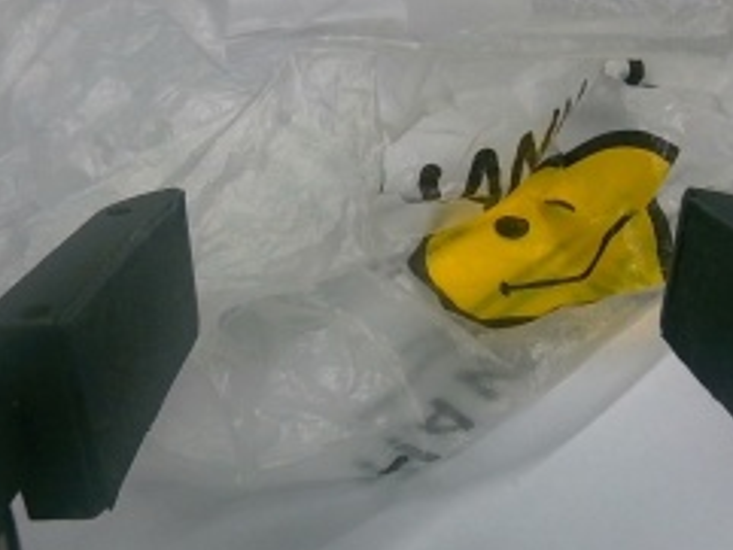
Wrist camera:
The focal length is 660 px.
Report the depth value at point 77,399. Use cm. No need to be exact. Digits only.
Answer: 7
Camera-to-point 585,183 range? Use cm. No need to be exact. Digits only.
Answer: 23
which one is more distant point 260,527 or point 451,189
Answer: point 451,189
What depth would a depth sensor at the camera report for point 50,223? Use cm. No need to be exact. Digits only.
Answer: 12
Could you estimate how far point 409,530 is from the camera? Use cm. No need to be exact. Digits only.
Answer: 16
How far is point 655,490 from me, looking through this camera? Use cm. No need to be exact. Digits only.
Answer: 17
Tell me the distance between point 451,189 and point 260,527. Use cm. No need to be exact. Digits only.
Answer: 10
